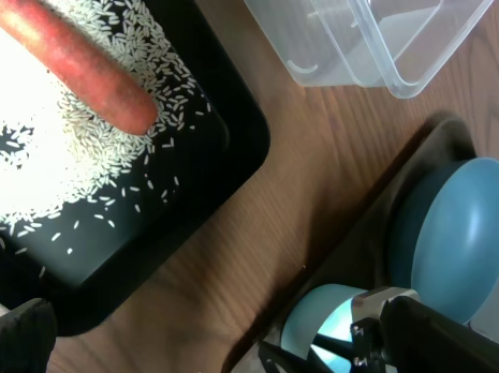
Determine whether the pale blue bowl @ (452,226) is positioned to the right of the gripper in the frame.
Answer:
Yes.
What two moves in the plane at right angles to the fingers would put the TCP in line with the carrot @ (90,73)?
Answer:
Left by 7.0 centimetres; up by 4.8 centimetres.
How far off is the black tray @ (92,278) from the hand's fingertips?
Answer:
16.4 centimetres.
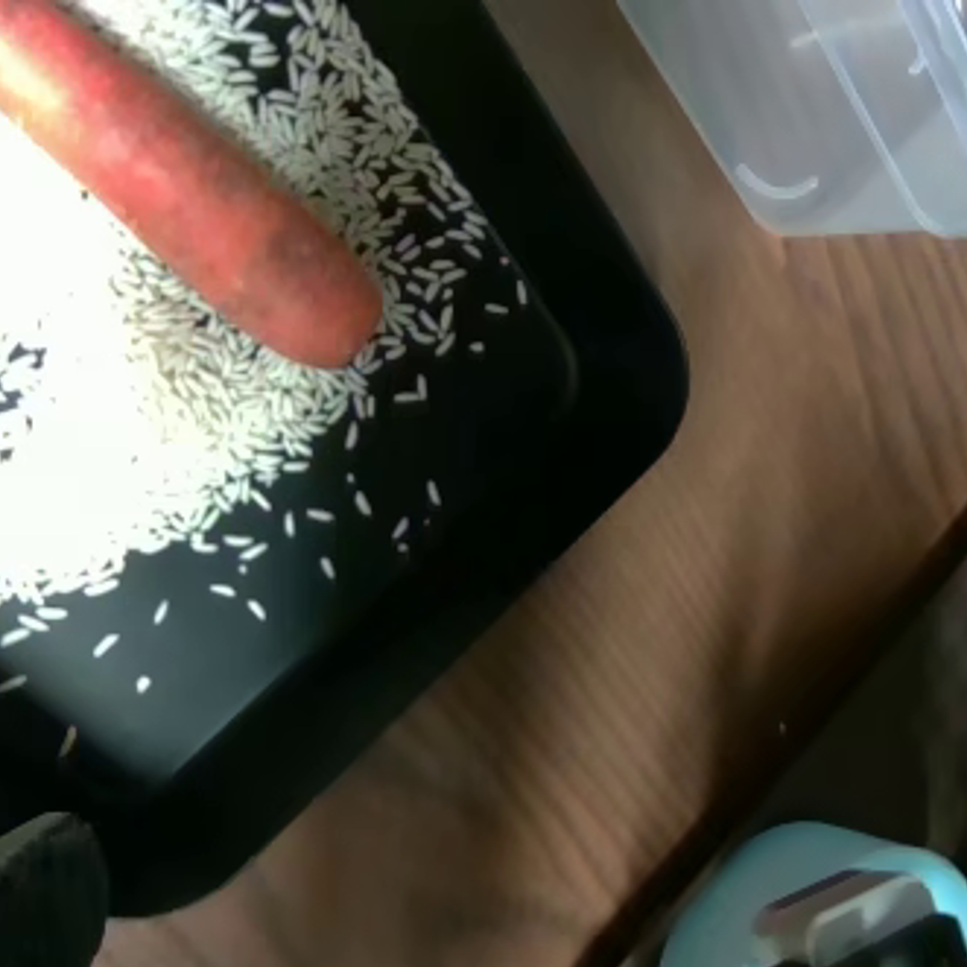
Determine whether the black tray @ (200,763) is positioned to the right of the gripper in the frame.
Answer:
No.
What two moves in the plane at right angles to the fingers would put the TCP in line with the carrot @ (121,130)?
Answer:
Left by 8.2 centimetres; up by 6.1 centimetres.
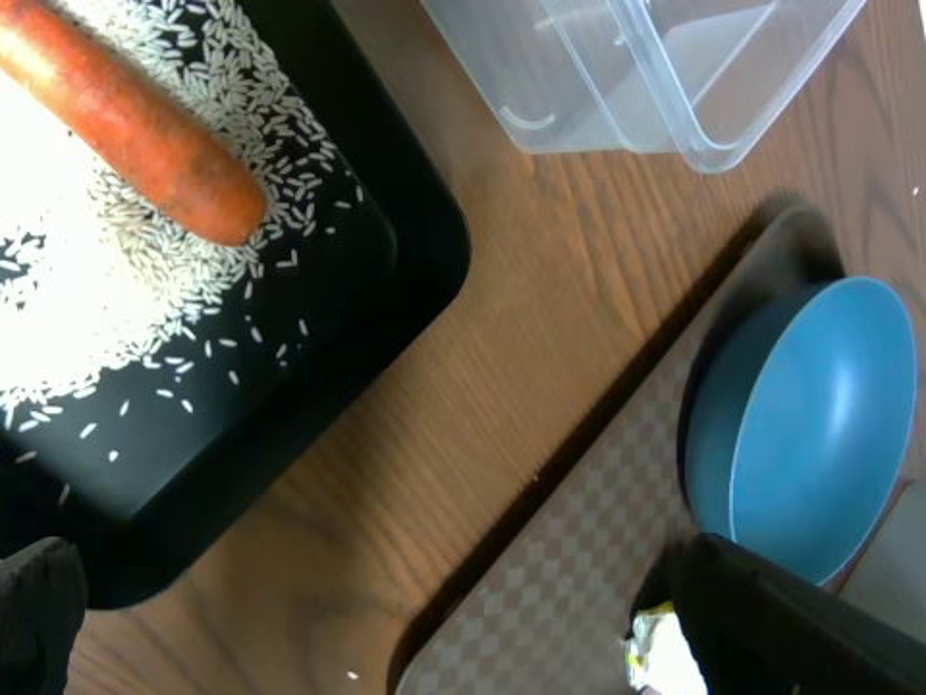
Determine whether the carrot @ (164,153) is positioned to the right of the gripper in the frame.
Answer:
No.
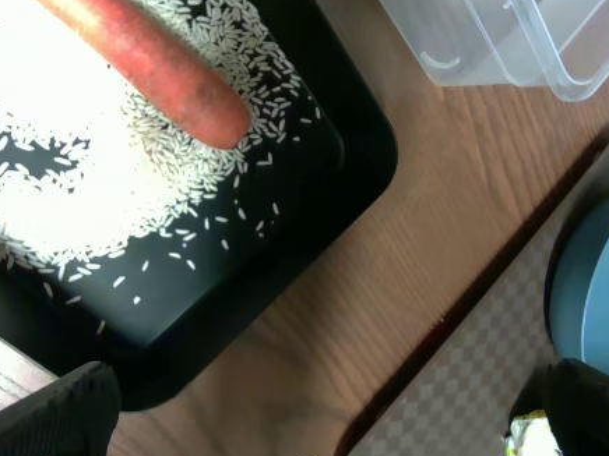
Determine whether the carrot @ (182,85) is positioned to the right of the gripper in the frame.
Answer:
No.
